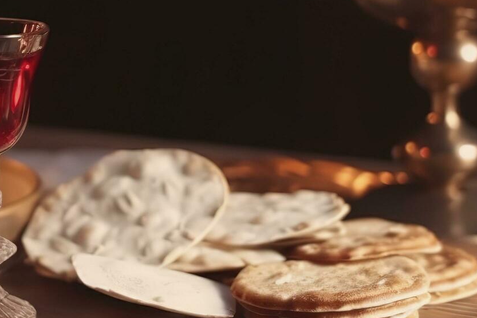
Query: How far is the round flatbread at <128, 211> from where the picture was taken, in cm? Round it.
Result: It's roughly 86 centimeters from the lens.
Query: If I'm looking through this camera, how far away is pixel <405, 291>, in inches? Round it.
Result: About 29 inches.
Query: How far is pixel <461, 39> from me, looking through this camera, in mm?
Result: Depth: 907 millimeters.
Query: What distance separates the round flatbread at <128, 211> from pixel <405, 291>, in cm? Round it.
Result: roughly 17 centimeters
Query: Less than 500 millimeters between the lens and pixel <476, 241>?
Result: no
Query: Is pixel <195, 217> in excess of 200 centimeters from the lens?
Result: no
